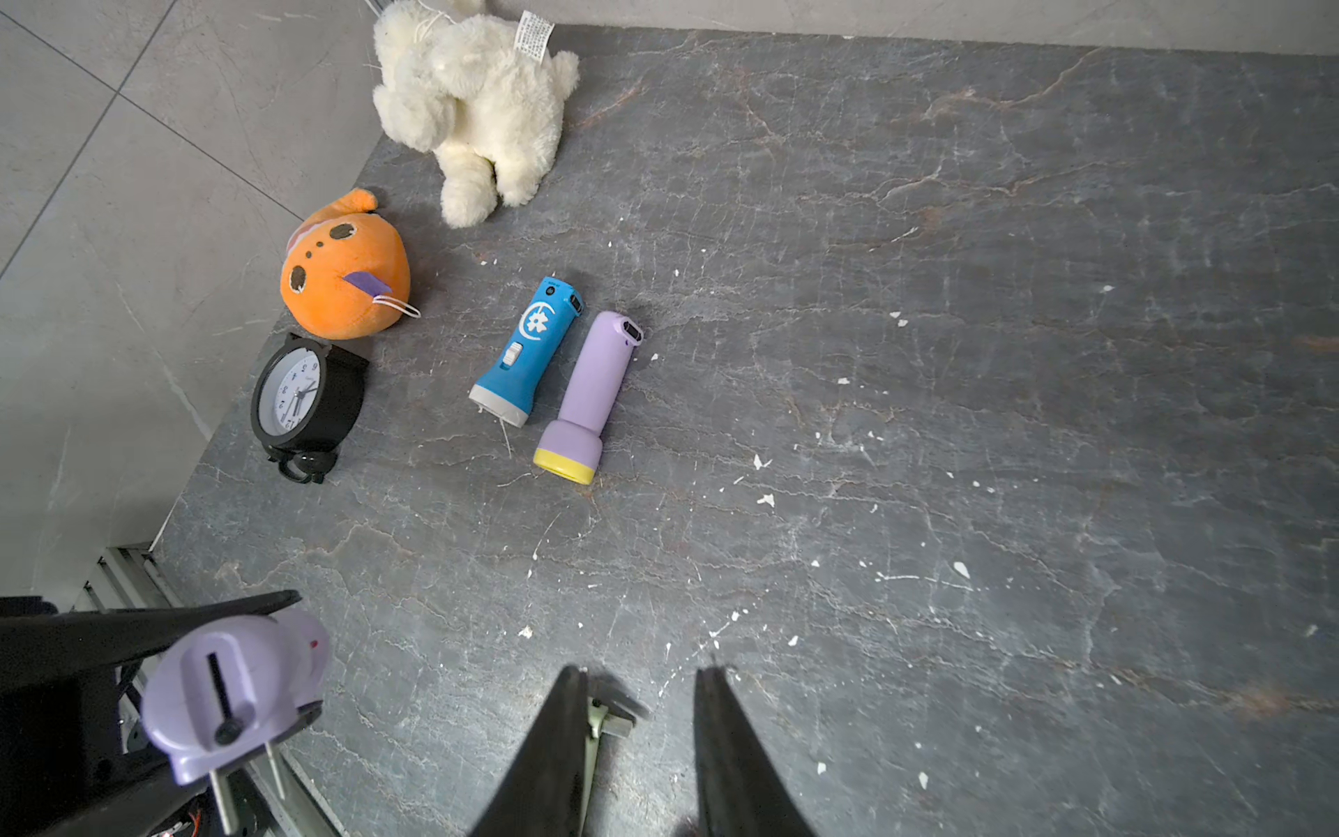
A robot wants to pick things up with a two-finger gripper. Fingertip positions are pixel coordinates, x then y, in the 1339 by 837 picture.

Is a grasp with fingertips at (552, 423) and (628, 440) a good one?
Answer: Yes

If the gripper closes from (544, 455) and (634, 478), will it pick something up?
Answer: No

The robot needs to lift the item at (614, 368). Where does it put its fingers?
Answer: [[558, 406], [644, 407]]

